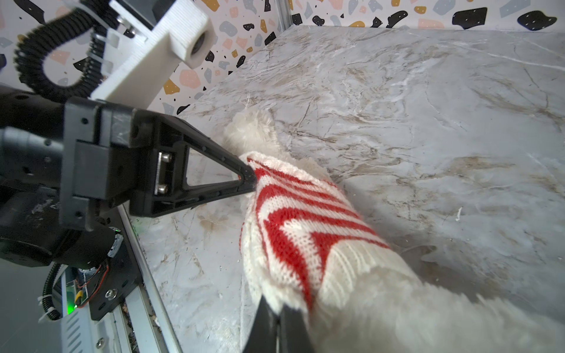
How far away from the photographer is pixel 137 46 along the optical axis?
0.436 feet

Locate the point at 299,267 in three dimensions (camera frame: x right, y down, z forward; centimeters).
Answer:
(0.9, 3.5, 8.0)

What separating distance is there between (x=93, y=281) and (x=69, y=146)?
0.311m

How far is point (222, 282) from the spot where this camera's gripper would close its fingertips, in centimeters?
19.0

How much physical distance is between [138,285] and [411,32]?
707mm

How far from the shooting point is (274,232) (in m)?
0.093

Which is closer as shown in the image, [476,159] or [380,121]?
[476,159]

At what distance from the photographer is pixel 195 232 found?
0.309 meters

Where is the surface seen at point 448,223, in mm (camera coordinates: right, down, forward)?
(189, 51, 220)

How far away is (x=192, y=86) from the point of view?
2.030ft

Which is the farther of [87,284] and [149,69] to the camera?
[87,284]

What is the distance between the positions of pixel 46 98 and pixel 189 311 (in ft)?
0.780

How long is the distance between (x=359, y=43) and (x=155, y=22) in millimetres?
516

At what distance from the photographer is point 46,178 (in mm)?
126

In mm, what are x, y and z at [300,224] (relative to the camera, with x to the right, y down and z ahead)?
(11, 23, 96)

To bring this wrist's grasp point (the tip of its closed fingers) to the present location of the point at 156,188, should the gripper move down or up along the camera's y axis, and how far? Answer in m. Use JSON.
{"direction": "up", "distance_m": 0.042}

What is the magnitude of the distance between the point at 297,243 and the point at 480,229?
0.781 feet

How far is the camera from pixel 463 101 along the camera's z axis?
1.010 ft

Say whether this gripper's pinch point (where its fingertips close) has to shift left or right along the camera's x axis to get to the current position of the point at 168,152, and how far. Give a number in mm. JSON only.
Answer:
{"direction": "left", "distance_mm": 73}

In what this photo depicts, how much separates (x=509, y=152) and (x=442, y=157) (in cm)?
6.9

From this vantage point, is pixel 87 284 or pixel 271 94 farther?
pixel 271 94

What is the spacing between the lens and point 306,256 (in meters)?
0.084

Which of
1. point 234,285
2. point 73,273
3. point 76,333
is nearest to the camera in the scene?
point 234,285

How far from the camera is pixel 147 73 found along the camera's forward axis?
0.131 meters

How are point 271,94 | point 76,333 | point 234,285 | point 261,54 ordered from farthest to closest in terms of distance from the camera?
point 261,54 → point 271,94 → point 76,333 → point 234,285

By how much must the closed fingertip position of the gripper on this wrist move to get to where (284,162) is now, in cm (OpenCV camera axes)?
(0.6, -5.9, 6.2)

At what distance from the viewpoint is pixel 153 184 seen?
13.2 cm
